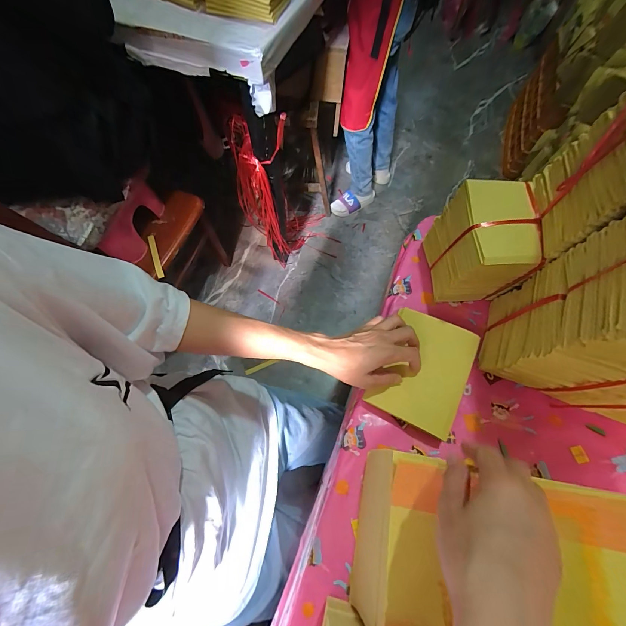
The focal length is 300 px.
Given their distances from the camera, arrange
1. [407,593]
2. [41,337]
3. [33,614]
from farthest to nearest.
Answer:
1. [407,593]
2. [41,337]
3. [33,614]

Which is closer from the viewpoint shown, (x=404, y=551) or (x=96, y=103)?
(x=404, y=551)

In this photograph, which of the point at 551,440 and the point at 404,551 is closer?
the point at 404,551

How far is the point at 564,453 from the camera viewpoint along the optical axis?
404 millimetres

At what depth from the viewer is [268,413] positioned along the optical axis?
1.874 feet

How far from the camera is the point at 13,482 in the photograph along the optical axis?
155 mm

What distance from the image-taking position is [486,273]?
15.02 inches

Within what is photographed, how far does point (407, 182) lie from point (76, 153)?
137.2cm

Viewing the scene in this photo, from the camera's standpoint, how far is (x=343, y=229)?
1447 millimetres

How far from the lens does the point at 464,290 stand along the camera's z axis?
445mm

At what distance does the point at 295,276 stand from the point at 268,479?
94.4cm

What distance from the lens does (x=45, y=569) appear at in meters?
0.157

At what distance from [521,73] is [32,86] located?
2.579 metres

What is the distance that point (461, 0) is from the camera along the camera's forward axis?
170.4 centimetres

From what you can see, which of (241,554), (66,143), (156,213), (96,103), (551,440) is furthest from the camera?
(156,213)

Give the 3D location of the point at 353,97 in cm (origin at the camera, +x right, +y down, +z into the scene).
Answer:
(15.0, -79.9, 110.3)

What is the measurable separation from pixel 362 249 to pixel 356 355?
1104 mm

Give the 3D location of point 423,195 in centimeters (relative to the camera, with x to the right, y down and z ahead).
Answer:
(55.3, -58.5, 148.5)

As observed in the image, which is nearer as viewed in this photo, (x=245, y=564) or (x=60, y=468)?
(x=60, y=468)

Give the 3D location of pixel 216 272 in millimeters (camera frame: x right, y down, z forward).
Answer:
(-447, -190, 1382)

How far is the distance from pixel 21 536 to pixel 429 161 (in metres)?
1.838

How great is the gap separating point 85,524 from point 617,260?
1.478ft

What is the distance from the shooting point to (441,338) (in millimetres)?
434
